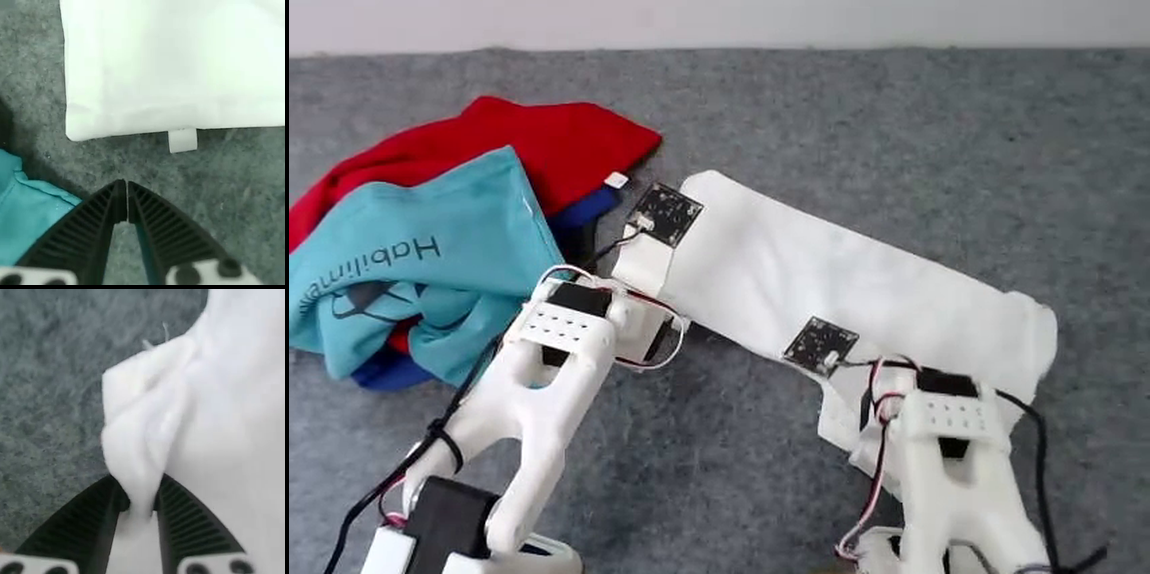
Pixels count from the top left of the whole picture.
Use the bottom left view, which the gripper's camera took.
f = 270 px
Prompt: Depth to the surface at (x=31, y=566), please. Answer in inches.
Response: 2.8 inches

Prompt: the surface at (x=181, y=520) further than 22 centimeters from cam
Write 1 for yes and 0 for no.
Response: 0

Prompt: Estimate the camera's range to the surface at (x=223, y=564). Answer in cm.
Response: 7.3 centimeters

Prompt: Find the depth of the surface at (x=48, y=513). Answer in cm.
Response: 14.0 centimeters

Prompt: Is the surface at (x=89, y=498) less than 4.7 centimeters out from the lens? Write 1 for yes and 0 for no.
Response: 0

